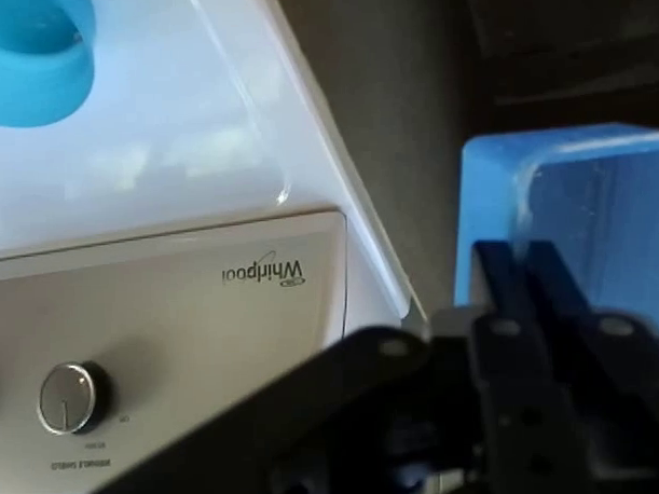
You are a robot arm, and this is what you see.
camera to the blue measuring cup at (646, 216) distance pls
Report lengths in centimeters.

18.0 cm

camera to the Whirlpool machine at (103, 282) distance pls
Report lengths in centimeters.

61.1 cm

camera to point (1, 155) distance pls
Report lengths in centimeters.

57.6 cm

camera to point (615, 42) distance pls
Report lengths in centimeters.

42.2 cm

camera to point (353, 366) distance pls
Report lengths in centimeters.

11.5 cm

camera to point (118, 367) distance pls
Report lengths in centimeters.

58.6 cm

